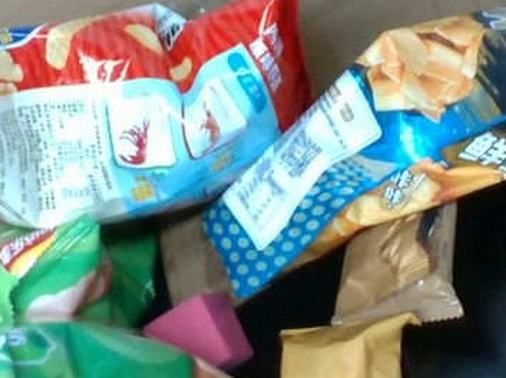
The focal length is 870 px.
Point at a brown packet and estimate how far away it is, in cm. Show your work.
Pixel: (397, 264)
Opposite edges: (342, 267), (451, 261)
Size in the image = √((451 − 342)² + (267 − 261)²) = 109 px
Actual size ≈ 4.9 cm
Depth = focal length × actual size / size in the image = 870 × 4.9 / 109 = 39.1 cm
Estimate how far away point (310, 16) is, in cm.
44.6
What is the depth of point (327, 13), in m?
0.445
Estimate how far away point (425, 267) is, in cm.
37.6
